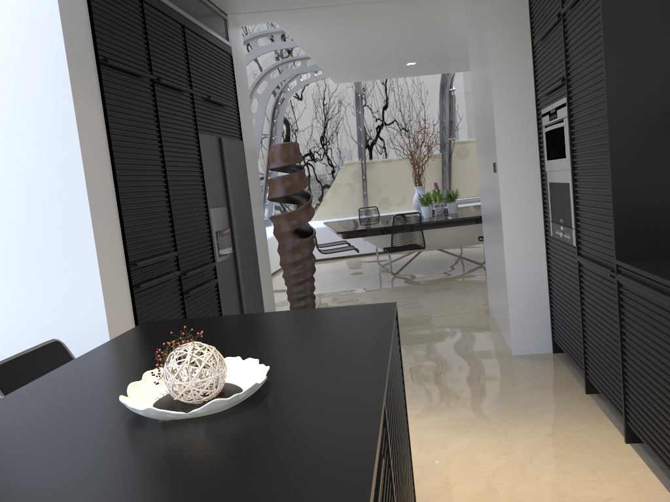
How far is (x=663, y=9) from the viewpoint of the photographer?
2419 mm

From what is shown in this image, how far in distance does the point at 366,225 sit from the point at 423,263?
5.37 ft

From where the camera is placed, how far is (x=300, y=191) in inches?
252

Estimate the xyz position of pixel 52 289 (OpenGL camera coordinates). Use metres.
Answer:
(-1.39, -0.19, -2.86)

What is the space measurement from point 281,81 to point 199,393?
787 centimetres

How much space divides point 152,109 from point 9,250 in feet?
3.88

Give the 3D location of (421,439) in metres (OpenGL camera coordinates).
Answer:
(0.44, -0.95, -2.93)

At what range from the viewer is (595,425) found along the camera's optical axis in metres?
2.87

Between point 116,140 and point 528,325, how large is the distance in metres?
2.92

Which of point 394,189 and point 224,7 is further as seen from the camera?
point 394,189

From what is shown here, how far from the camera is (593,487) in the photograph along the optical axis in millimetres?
2331

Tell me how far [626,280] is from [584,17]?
4.07 ft

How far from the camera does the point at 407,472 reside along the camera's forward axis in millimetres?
1895

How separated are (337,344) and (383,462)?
23.6 inches

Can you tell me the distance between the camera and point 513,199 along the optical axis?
156 inches

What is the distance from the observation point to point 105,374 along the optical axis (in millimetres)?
1628

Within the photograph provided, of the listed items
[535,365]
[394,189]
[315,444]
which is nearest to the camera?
[315,444]

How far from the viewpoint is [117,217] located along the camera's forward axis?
3.02 metres

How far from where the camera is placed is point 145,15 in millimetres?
3542

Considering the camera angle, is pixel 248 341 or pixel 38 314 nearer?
pixel 248 341

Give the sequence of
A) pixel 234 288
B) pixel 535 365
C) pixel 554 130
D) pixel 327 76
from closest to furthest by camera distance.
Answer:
pixel 554 130 → pixel 535 365 → pixel 234 288 → pixel 327 76

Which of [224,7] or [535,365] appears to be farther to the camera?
[224,7]

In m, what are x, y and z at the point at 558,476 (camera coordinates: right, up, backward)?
(0.94, -0.95, -2.44)
